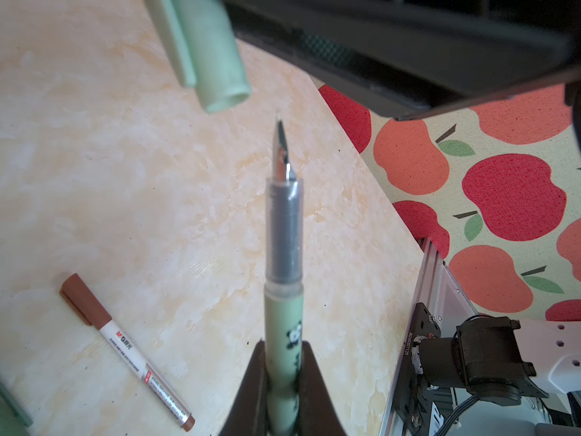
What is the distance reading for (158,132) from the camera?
0.27 meters

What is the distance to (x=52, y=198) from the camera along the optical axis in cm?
19.0

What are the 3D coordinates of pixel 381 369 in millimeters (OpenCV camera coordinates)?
(129, 202, 358)

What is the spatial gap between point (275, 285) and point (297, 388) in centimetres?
3.4

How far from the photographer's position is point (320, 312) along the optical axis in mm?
325

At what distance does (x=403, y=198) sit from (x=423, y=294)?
224mm

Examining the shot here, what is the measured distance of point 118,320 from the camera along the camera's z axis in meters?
0.19

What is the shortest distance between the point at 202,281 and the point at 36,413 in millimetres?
130

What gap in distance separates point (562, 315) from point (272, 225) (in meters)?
0.81

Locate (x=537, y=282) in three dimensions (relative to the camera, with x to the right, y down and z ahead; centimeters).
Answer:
(54.1, 13.1, 55.9)

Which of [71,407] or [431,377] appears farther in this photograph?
[431,377]

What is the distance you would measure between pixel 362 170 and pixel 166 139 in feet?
1.34

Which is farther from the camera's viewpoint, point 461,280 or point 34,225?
point 461,280

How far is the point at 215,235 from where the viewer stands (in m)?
0.27

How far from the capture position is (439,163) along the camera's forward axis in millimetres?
555

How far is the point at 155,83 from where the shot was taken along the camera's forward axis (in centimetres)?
29.0

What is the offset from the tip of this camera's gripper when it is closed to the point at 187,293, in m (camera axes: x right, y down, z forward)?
(-0.094, 0.018, 0.135)

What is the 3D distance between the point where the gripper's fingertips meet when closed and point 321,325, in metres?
0.24

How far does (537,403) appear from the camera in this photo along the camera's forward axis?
26.48 inches

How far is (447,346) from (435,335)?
0.10 m

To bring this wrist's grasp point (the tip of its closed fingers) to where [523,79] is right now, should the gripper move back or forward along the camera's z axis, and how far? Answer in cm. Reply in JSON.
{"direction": "back", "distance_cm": 4.5}

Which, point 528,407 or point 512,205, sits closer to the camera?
point 512,205

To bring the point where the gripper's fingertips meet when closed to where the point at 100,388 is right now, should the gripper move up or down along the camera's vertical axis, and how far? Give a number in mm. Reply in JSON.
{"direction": "down", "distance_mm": 65}

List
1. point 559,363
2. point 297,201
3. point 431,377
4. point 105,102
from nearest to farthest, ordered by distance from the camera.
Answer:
point 297,201 → point 105,102 → point 559,363 → point 431,377

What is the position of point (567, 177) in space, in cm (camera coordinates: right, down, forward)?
(50.0, -6.8, 45.9)

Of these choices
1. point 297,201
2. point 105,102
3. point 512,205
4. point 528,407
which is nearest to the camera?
point 297,201

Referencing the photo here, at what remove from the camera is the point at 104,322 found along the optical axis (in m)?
0.18
